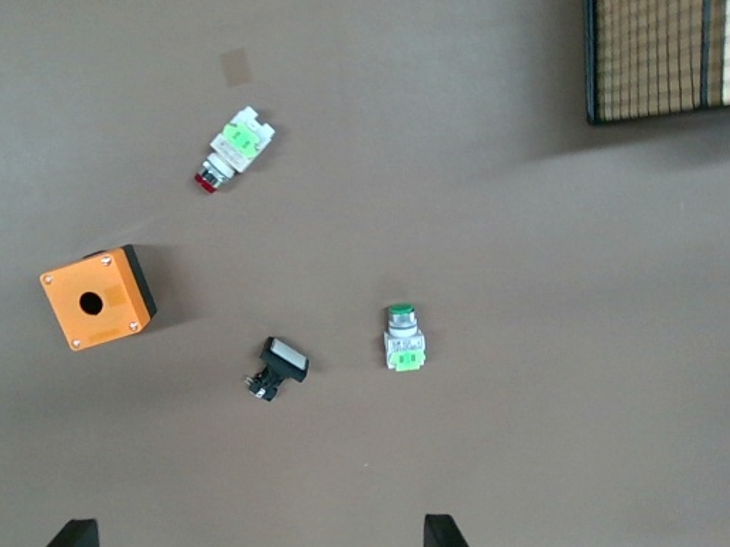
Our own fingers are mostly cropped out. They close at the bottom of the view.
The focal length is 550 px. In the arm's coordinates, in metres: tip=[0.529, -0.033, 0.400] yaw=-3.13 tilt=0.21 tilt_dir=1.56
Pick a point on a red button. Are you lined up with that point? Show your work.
Red button: at (233, 149)
Going straight down, the gripper lands at: (291, 264)
Error right in the picture ≈ -0.051 m
Error up in the picture ≈ 0.113 m
Picture right, in the arm's axes = (cos(yaw), sin(yaw)) = (cos(-3.13), sin(-3.13)) = (-1.000, -0.012)
Picture up, in the arm's axes = (-sin(yaw), cos(yaw)) = (0.012, -1.000)
Move = error right × picture right + error up × picture up = -0.051 × (-1.000, -0.012) + 0.113 × (0.012, -1.000) = (0.052, -0.112) m
New position = tip + move = (0.529, -0.033) + (0.052, -0.112) = (0.581, -0.145) m
Distance to move = √(0.052² + (-0.112)²) = 0.123 m
Lined up (within 0.02 m)? 0.123 ≥ 0.02, so no
